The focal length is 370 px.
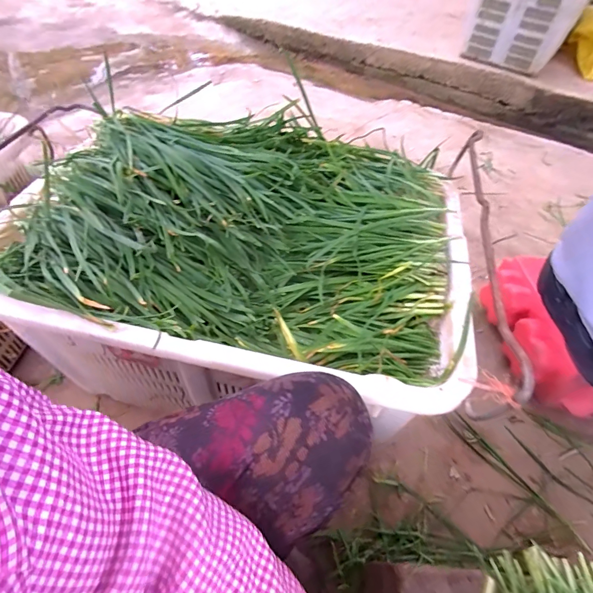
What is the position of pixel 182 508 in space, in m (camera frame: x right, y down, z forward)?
(-0.078, 0.146, 0.254)

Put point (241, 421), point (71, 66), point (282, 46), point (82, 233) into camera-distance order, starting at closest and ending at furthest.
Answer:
point (241, 421) < point (82, 233) < point (71, 66) < point (282, 46)

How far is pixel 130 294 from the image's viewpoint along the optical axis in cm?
47.8

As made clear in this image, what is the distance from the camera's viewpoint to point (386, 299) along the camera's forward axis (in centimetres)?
50.1

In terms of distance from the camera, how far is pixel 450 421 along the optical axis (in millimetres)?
751

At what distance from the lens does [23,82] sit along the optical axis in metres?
1.59

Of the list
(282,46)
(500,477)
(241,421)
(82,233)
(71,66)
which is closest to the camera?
(241,421)

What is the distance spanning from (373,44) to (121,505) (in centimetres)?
234.6

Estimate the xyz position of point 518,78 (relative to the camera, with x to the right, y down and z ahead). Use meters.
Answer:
(1.040, -1.021, 1.728)

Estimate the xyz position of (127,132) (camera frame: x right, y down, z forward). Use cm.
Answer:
(-26.7, -26.0, 58.3)

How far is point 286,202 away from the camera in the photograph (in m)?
0.58

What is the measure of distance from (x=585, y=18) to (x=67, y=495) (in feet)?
8.26

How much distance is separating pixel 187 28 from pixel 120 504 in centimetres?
247.4

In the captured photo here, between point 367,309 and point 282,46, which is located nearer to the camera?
point 367,309

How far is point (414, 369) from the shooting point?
1.512ft

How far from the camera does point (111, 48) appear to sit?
5.926 feet

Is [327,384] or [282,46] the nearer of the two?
[327,384]

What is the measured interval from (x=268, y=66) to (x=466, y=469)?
2.16 metres

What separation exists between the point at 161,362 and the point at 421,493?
1.698ft

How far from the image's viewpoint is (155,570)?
239mm

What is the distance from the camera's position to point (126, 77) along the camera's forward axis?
1724mm

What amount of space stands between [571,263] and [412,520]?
525mm

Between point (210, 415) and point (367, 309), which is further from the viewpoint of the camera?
point (367, 309)
